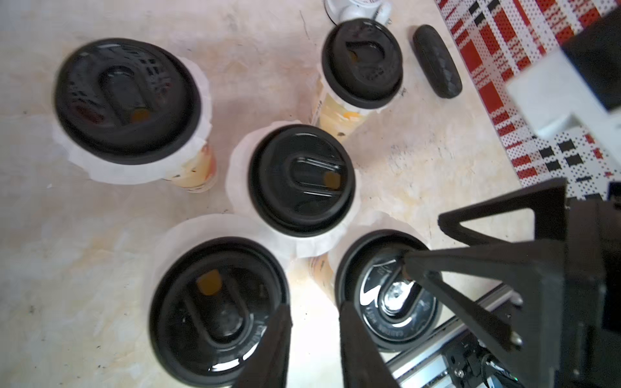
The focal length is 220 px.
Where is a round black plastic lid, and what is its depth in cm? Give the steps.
Pixel: (361, 55)
Edges: (322, 63), (402, 63)
Size in the image = 402 - 322 = 80 px
Physical size ≈ 8.0 cm
Depth = focal length * physical size / size in the image = 220 * 8.0 / 80 = 22.0 cm
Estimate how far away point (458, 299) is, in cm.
13.1
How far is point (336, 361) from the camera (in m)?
0.319
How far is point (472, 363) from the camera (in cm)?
35.1
